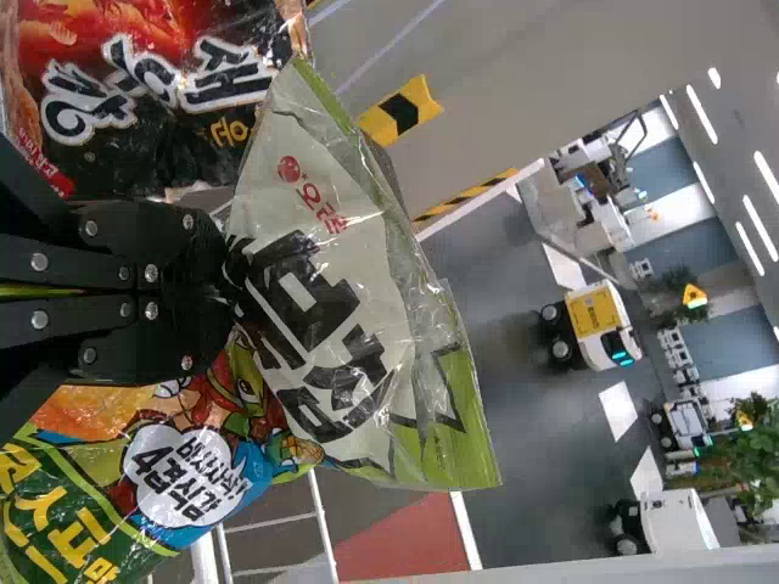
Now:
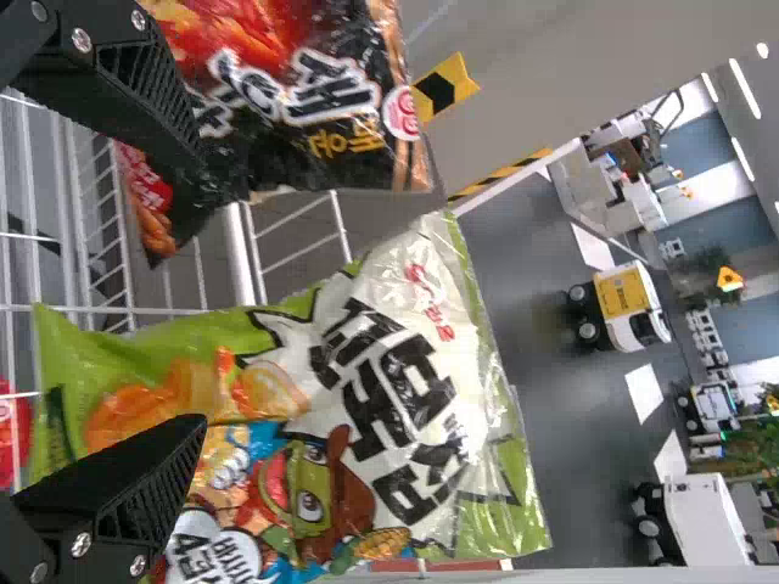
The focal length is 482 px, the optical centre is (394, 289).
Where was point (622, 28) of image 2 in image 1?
[578, 52]
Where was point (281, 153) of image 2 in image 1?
[190, 145]
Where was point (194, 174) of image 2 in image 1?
[94, 167]
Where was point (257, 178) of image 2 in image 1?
[171, 173]
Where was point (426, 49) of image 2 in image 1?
[391, 71]
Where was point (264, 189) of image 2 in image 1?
[180, 185]
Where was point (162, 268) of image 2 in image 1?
hidden
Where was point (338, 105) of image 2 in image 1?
[238, 92]
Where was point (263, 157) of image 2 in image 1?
[172, 149]
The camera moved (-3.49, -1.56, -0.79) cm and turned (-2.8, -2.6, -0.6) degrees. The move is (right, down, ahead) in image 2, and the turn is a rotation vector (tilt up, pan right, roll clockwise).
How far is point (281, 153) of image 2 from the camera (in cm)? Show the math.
In image 1: (190, 145)
Lens distortion: small
Corrected for the turn = (190, 145) rotated by (2.8, 2.6, 0.6) degrees = (214, 120)
Shift in x = 214 - 281 = -67 px
Pixels from centre = 214 - 394 = -180 px
Depth = (focal length * move right - pixels from centre * move ahead) / shift = (482 * (-3.49) - (-180) * (-0.79)) / (-67) = (-1682.18 - 142.2) / (-67) = -1824.38 / (-67) = 27.2 cm
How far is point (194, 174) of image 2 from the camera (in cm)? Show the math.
In image 1: (94, 167)
Lens distortion: small
Corrected for the turn = (94, 167) rotated by (2.8, 2.6, 0.6) degrees = (121, 142)
Shift in x = 121 - 194 = -73 px
Pixels from centre = 121 - 394 = -273 px
Depth = (focal length * move right - pixels from centre * move ahead) / shift = (482 * (-3.49) - (-273) * (-0.79)) / (-73) = (-1682.18 - 215.67) / (-73) = -1897.85 / (-73) = 26.0 cm
